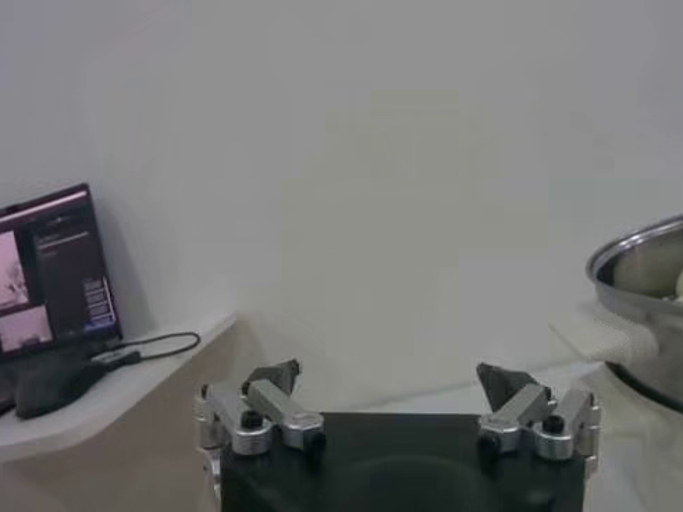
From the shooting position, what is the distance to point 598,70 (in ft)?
1.947

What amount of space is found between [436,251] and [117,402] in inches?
17.16

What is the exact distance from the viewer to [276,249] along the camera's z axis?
70.5 centimetres

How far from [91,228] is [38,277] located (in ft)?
0.383

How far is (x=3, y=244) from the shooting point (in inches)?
29.46

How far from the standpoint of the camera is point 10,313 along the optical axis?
2.440 feet

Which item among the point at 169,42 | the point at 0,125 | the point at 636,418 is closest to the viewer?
the point at 636,418

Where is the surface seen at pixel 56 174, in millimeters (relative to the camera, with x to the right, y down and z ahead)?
(-454, -129, 760)

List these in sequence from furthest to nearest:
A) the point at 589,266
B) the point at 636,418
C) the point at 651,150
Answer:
1. the point at 651,150
2. the point at 589,266
3. the point at 636,418

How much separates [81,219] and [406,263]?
499mm

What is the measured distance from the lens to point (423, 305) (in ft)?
2.201

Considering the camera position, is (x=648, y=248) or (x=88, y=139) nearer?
(x=648, y=248)

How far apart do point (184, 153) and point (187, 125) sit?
0.137 feet

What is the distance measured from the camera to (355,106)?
66.2 centimetres

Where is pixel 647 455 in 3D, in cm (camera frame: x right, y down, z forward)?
(21.1, 13.7, 29.8)

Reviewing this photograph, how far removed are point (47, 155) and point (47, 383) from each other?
0.435m

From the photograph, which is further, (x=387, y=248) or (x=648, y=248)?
(x=387, y=248)

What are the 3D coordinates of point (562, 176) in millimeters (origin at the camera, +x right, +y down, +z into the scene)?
(306, -110, 616)

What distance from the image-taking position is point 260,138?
69.3cm

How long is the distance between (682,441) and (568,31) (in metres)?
0.537

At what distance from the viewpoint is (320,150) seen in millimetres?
678

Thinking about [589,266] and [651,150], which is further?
[651,150]

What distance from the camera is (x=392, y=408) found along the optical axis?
26.63 inches
